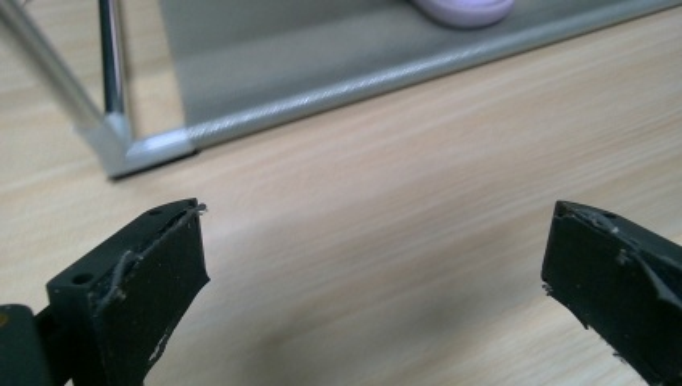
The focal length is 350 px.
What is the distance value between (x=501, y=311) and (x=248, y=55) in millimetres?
165

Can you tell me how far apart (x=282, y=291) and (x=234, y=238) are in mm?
28

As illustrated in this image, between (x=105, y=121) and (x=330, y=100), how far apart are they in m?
0.090

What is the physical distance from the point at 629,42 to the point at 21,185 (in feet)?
1.013

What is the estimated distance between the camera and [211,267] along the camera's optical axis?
0.411 feet

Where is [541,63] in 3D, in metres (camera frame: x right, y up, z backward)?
(0.107, 0.068, -0.183)

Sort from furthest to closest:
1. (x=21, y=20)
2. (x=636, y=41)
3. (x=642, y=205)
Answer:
(x=636, y=41), (x=642, y=205), (x=21, y=20)

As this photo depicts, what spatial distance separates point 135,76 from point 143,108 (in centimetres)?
2.6

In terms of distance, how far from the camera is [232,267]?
0.411 feet

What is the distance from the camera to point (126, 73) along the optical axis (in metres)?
0.180

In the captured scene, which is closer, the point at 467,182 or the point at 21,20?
the point at 21,20

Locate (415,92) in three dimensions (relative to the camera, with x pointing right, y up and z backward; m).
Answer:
(0.038, 0.049, -0.171)

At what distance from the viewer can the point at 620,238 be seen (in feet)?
0.223

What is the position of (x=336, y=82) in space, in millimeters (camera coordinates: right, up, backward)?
(-1, 52, -164)

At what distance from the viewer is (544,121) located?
162mm

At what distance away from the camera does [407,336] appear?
0.113 m

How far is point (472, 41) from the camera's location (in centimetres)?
18.2

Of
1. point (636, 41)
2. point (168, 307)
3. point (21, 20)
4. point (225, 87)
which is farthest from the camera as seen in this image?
point (636, 41)

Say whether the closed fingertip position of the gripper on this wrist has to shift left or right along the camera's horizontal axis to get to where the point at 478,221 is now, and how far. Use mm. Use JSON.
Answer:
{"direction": "right", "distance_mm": 43}

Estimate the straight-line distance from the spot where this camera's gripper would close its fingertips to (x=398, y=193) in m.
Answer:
0.032

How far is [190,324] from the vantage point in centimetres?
11.5

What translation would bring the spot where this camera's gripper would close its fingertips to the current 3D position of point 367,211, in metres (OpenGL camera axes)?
(0.000, -0.001, -0.024)

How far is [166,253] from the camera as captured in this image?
0.238 feet

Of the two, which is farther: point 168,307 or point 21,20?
point 21,20

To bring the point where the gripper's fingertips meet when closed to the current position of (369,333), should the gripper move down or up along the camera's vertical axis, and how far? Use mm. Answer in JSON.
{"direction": "down", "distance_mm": 40}

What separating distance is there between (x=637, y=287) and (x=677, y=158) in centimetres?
12.8

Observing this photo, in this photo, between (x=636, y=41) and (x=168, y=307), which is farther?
(x=636, y=41)
